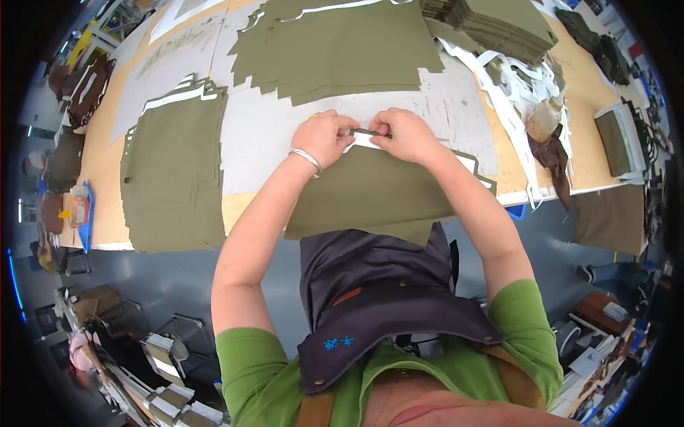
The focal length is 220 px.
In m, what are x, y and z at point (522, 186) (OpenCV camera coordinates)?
(0.362, -0.047, 0.336)

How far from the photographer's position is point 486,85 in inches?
13.51

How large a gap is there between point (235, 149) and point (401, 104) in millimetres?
326

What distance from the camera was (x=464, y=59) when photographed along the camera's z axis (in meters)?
0.339

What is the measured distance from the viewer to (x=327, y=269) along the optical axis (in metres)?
0.459

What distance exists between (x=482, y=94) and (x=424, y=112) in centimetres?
16.0

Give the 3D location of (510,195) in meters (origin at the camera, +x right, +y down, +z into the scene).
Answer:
(0.326, -0.028, 0.341)

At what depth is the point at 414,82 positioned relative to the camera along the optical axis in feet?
1.196

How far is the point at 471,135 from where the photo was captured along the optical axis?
349 mm

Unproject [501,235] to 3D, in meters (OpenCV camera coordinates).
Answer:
(0.215, 0.036, 0.243)

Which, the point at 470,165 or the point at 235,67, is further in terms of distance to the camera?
the point at 235,67

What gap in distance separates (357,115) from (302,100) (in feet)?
0.357

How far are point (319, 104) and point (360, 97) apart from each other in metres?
0.078

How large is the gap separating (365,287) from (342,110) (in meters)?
0.343

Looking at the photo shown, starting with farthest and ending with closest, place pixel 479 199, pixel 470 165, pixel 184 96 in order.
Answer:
pixel 184 96 > pixel 470 165 > pixel 479 199

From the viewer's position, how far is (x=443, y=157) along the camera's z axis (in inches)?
10.73

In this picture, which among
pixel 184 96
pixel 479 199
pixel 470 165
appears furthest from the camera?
pixel 184 96

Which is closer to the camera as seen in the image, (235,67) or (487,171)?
(487,171)

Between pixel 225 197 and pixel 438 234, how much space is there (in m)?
0.479

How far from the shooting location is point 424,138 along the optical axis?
0.282 metres

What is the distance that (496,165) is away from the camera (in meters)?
0.343

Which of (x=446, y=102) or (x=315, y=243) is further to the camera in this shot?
(x=315, y=243)

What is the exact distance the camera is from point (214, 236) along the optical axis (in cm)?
38.0
